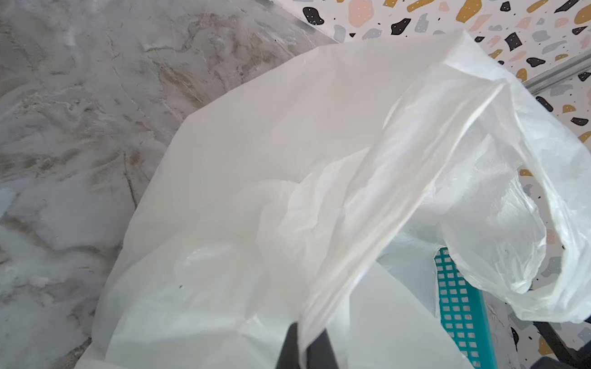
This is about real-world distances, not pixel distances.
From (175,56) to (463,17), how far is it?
53.7cm

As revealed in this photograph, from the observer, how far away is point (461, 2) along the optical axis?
0.53 meters

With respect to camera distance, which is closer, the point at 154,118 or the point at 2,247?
the point at 2,247

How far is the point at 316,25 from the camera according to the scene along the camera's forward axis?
581 mm

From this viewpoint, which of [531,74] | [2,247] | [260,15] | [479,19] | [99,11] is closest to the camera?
[2,247]

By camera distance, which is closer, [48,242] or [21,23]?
[48,242]

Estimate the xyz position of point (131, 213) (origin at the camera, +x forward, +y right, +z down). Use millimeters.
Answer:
(302, -156, 25)

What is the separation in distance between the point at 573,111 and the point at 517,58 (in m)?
0.18

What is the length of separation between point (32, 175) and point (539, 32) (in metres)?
0.85

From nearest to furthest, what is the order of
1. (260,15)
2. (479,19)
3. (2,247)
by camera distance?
(2,247)
(260,15)
(479,19)

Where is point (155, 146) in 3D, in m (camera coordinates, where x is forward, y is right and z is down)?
(0.330, -0.148, -0.038)

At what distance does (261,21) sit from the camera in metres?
0.48

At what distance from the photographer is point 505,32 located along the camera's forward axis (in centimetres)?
59.6

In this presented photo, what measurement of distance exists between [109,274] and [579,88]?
949 mm

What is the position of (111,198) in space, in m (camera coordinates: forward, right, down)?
(0.295, -0.170, 0.012)

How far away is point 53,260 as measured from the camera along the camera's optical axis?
0.854 ft

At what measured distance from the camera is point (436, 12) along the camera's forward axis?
0.56 meters

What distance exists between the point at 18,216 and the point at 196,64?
9.10 inches

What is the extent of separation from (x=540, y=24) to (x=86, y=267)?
0.82 meters

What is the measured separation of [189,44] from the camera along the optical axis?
15.29 inches

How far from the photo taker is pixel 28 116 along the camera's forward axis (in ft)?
0.91

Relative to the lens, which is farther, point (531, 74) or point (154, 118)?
point (531, 74)

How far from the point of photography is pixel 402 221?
3.67 inches
